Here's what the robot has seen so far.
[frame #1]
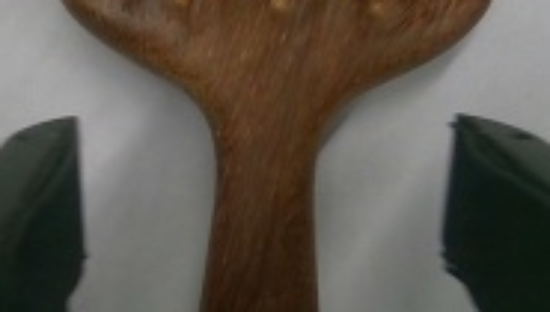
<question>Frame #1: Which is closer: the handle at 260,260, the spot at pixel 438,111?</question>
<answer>handle at 260,260</answer>
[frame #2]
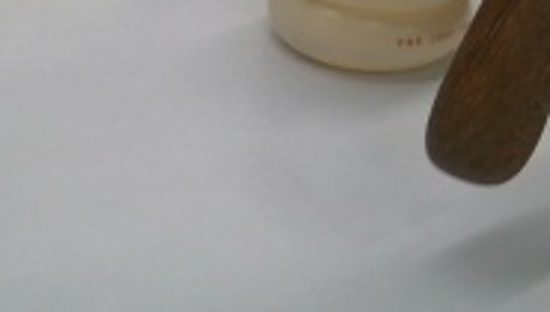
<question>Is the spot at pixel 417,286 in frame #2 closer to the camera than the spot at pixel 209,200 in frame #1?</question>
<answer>nope</answer>
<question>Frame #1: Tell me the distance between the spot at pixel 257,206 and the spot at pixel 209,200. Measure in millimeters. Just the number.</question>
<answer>19</answer>
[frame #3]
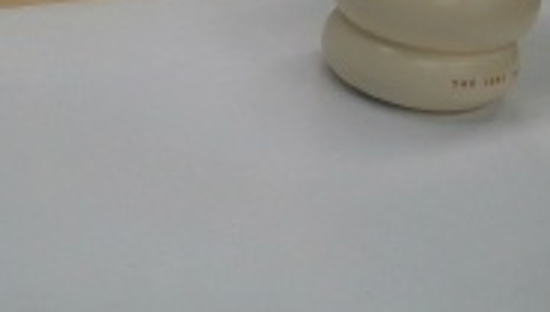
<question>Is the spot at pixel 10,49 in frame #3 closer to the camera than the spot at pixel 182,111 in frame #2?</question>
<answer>nope</answer>
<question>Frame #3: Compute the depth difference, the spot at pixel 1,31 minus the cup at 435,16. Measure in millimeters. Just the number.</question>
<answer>57</answer>
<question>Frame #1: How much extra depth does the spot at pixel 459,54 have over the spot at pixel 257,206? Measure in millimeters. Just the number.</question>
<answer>23</answer>
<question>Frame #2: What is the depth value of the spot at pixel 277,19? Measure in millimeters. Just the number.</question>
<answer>326</answer>
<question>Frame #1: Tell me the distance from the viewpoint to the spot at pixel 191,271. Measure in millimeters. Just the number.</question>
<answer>122</answer>
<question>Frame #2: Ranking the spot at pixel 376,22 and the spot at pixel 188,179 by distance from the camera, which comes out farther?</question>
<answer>spot at pixel 376,22</answer>
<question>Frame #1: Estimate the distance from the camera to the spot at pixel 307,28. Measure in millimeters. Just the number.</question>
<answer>109</answer>
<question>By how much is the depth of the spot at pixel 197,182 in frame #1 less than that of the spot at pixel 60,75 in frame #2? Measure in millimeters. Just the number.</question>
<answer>178</answer>
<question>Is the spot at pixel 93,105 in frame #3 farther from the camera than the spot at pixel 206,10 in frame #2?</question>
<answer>nope</answer>
